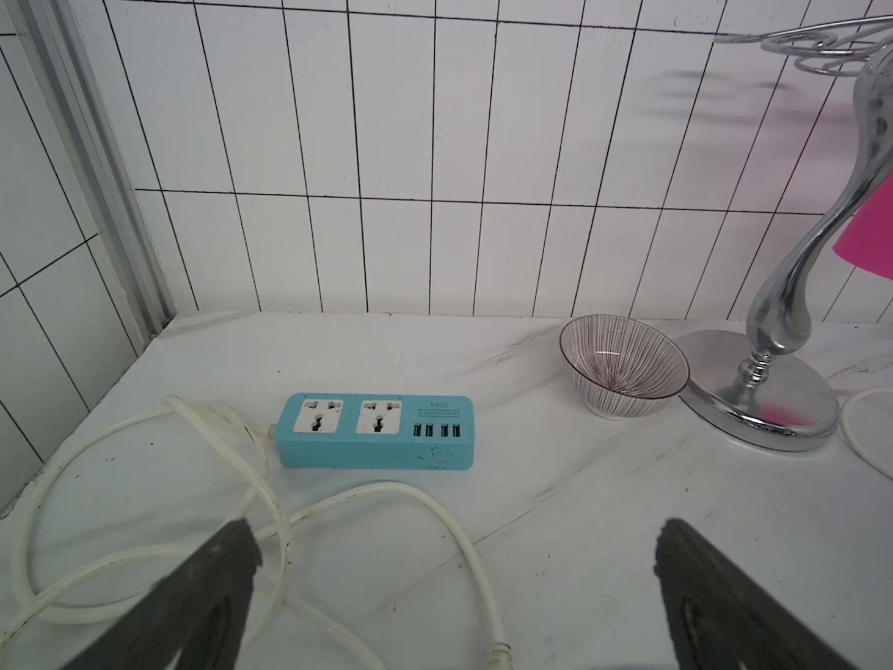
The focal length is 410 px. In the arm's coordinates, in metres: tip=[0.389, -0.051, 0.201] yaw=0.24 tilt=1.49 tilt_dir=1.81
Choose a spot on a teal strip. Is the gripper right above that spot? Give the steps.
Teal strip: pixel (377, 428)
Spot straight below the gripper: below the image
Error right in the image ≈ -0.045 m
Error up in the image ≈ 0.176 m
Image right, in the arm's axes = (cos(yaw), sin(yaw)) = (cos(0.24), sin(0.24)) = (0.971, 0.238)
Image up, in the arm's axes = (-sin(yaw), cos(yaw)) = (-0.238, 0.971)
Move = error right × image right + error up × image up = -0.045 × (0.971, 0.238) + 0.176 × (-0.238, 0.971) = (-0.086, 0.160) m
Target = tip + move = (0.389, -0.051) + (-0.086, 0.160) = (0.303, 0.109) m
Length of the move = √((-0.086)² + 0.160²) = 0.182 m
Lined up (within 0.02 m)? 0.182 ≥ 0.02, so no
